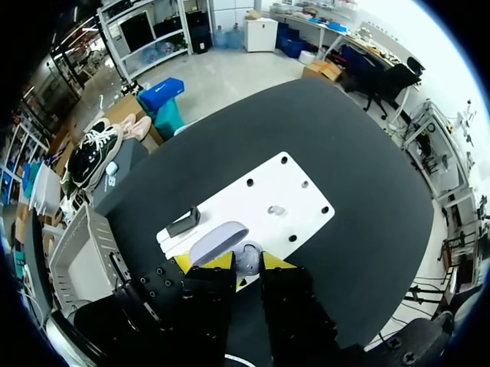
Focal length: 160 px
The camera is 27.6 centimetres above the table.
